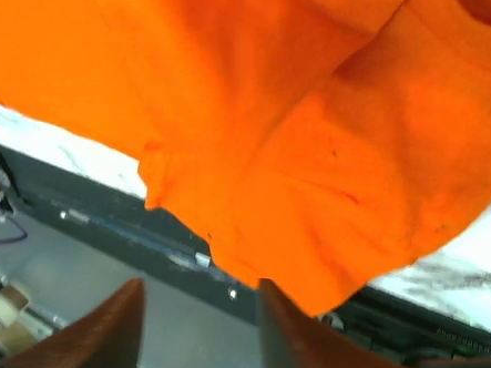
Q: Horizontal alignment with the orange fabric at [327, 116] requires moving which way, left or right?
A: right
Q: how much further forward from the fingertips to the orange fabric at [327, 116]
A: 101 mm
